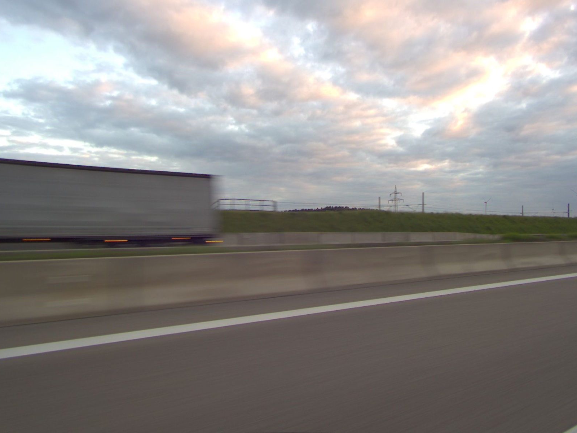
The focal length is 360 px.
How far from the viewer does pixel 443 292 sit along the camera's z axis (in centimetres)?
709

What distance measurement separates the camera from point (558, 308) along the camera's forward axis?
19.5 feet

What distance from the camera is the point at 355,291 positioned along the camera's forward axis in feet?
23.1

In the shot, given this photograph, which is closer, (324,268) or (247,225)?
(324,268)

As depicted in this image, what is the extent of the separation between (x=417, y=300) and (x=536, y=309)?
1883 millimetres

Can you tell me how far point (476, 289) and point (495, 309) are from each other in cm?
172

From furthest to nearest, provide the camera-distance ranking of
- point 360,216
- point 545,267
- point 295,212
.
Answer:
point 360,216
point 295,212
point 545,267

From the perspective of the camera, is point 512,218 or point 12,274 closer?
point 12,274

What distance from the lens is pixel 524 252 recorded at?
11.3m

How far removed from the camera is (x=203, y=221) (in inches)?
712

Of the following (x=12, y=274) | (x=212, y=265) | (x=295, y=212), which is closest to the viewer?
(x=12, y=274)

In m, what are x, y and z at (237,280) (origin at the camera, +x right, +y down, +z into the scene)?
(-0.93, 1.12, 6.44)

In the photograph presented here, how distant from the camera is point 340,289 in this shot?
23.3 ft

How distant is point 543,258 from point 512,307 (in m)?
7.35

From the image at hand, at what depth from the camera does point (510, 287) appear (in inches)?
302

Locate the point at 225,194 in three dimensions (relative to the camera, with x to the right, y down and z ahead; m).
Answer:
(-3.32, -1.13, 18.70)

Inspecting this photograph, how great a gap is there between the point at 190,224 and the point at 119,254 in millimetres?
12311

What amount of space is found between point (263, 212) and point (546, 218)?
5293cm

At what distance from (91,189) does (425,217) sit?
38.3 m

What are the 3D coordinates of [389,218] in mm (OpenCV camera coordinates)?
(11650, 237, 40742)

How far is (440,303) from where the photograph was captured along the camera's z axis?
6.17 m

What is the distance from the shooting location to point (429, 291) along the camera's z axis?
712cm

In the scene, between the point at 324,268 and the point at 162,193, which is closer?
the point at 324,268
